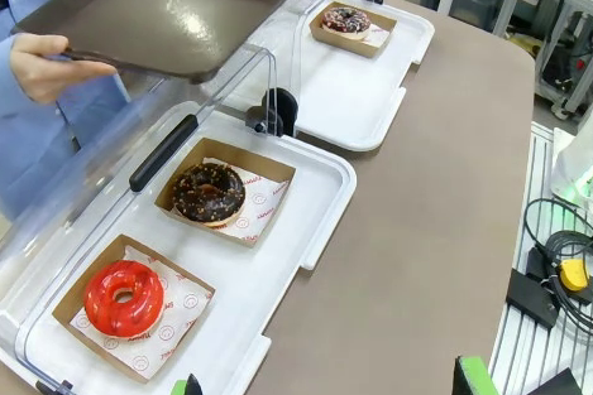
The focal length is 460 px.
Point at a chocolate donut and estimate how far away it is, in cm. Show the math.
Position in the image: (210, 192)
Opposite edges: (173, 194), (244, 194)
Span in pixels = 244 − 173 = 71 px
Actual span ≈ 9.0 cm
Distance = focal length × actual span ÷ span in pixels = 460 × 9.0 ÷ 71 = 58.3 cm
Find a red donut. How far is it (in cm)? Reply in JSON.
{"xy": [118, 318], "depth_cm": 46.5}
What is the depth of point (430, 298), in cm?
54.9
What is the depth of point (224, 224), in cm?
56.3
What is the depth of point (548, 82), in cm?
212.6
